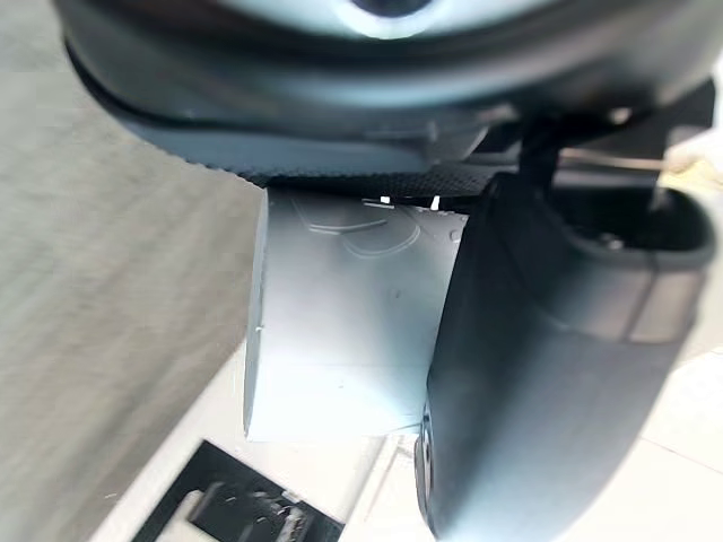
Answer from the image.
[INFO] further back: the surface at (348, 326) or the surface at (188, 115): surface at (348, 326)
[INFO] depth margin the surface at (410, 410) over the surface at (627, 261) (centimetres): 4.4
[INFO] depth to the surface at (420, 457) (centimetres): 8.3
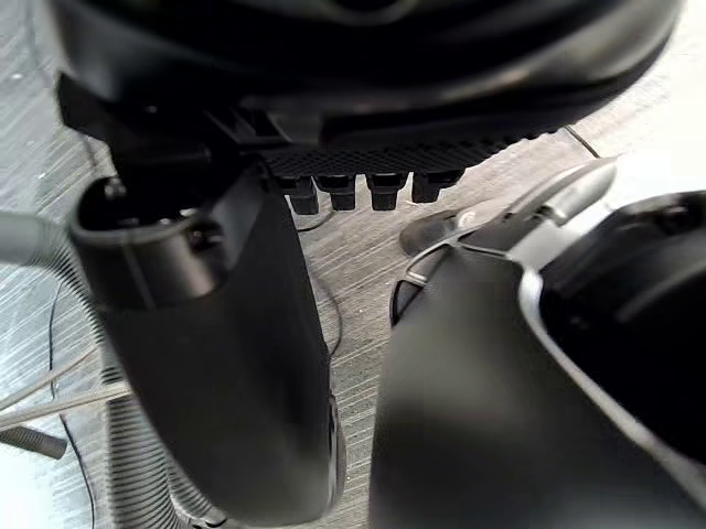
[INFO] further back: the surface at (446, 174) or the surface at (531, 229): surface at (531, 229)
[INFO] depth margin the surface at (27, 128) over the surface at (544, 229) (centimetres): 61.9
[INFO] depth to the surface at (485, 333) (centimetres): 7.5
